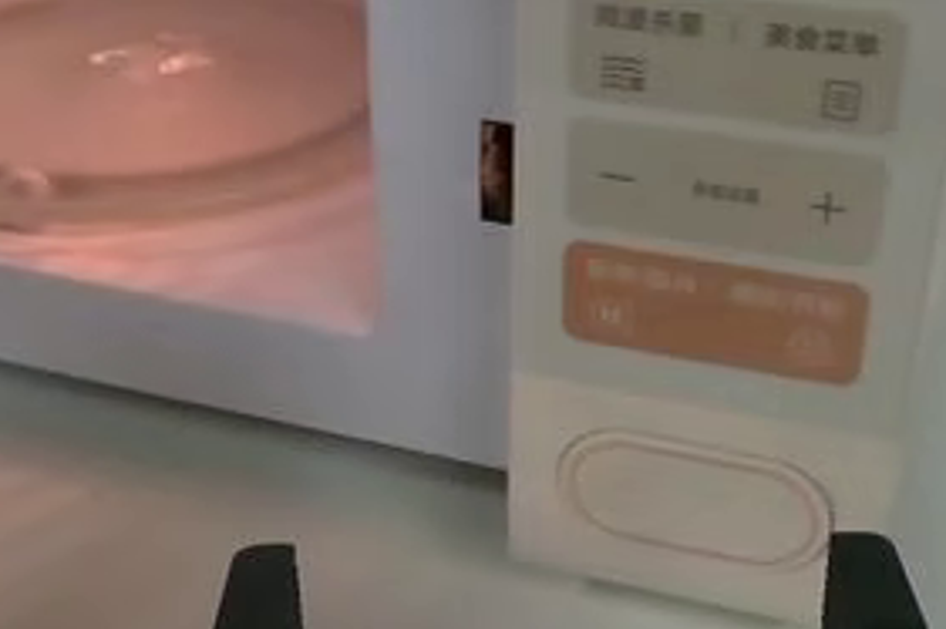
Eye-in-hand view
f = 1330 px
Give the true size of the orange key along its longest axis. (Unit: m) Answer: approximately 0.057 metres
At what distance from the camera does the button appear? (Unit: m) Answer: approximately 0.276 metres
